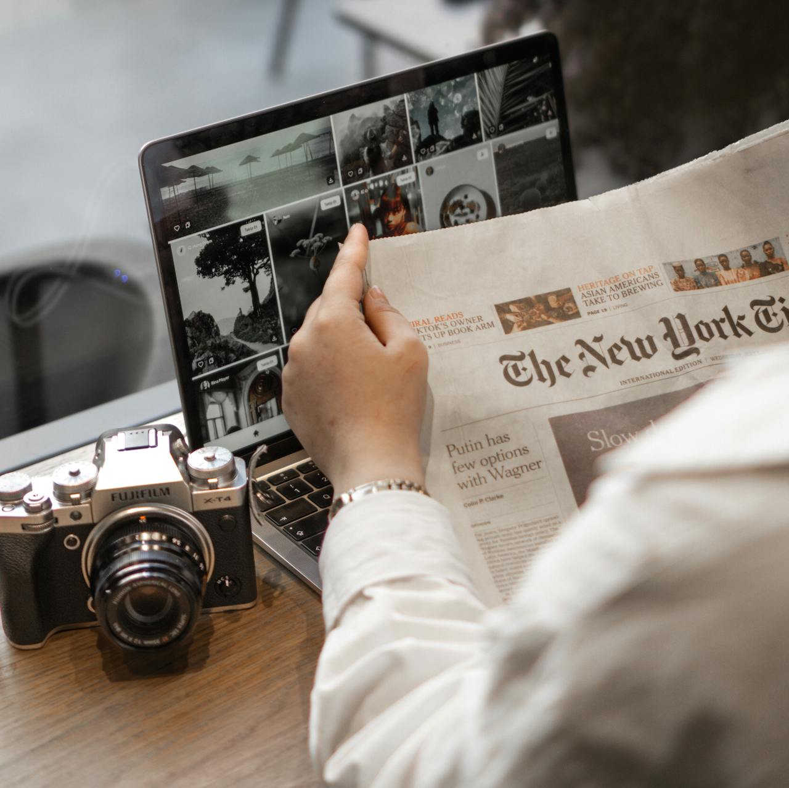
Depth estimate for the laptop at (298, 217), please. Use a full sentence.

The camera sees the laptop at (298, 217) at a depth of 86.6 cm.

